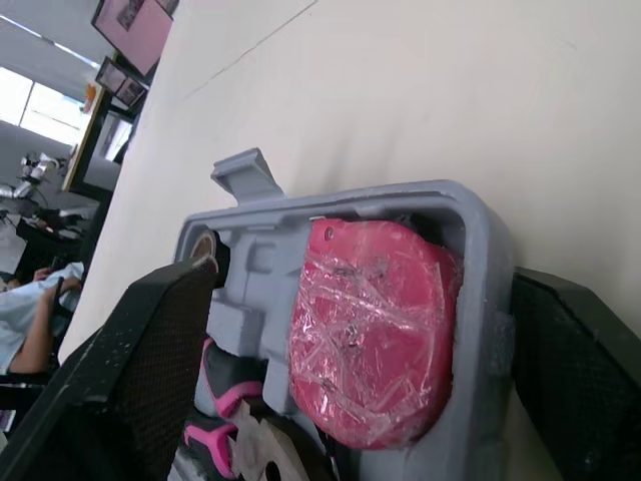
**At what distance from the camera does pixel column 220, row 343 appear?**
~16.1 centimeters

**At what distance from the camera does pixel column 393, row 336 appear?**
~8.5 centimeters

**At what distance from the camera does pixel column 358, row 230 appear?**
~10.2 centimeters

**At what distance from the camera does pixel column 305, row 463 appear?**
~11.1 centimeters

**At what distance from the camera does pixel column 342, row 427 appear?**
~9.1 centimeters

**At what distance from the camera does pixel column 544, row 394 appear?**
~7.5 centimeters

